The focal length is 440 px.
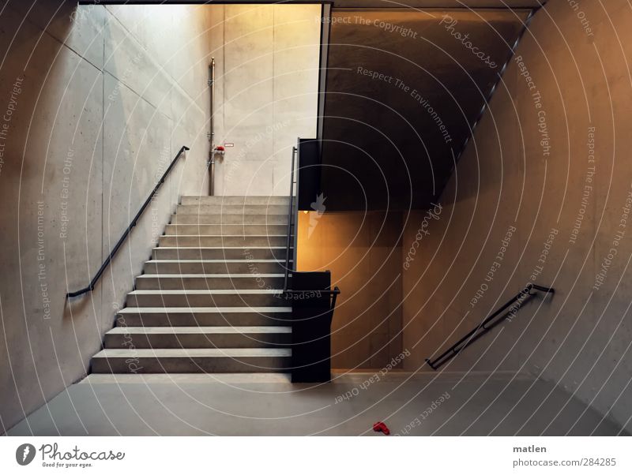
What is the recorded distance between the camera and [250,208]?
5402 mm

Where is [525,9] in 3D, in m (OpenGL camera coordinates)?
(1.55, 1.69, -3.24)

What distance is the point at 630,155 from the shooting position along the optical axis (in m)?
2.40

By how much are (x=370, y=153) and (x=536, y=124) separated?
5.92 ft

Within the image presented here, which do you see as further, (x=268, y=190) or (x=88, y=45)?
(x=268, y=190)

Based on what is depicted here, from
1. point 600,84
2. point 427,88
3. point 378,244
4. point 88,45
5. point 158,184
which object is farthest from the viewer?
point 378,244

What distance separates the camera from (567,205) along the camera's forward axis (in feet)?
9.80

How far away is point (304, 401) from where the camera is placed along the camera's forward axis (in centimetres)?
279

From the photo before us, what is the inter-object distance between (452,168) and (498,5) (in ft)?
7.21

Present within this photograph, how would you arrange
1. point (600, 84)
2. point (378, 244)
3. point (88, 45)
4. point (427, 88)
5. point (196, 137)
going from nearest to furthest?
1. point (600, 84)
2. point (88, 45)
3. point (427, 88)
4. point (196, 137)
5. point (378, 244)

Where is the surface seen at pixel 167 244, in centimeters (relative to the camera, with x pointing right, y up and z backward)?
(-159, -8, -470)

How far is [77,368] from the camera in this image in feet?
10.1

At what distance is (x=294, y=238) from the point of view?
3.98m

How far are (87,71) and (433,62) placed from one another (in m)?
2.70

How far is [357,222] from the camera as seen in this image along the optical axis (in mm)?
7867

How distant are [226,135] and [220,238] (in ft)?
10.8

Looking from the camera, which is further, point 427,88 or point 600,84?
point 427,88

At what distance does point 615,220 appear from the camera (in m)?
2.52

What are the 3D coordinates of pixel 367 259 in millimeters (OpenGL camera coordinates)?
(933, -392, -7906)

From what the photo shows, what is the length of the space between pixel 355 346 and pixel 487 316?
4.12 metres

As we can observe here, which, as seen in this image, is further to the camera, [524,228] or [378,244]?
[378,244]

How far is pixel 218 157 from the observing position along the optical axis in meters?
7.34

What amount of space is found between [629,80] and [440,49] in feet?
4.95
